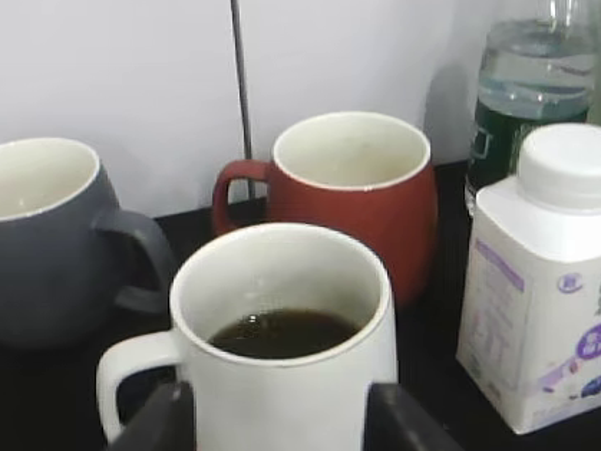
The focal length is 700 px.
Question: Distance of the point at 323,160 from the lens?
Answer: 15.0in.

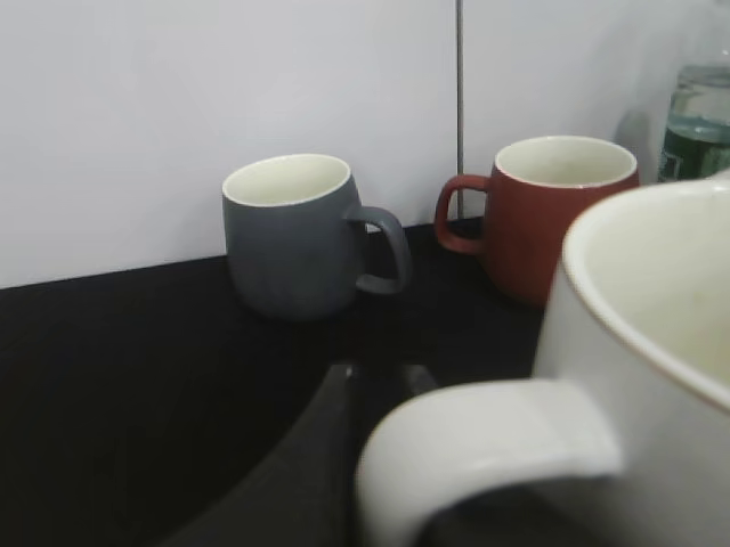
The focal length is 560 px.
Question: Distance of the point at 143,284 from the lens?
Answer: 15.6in.

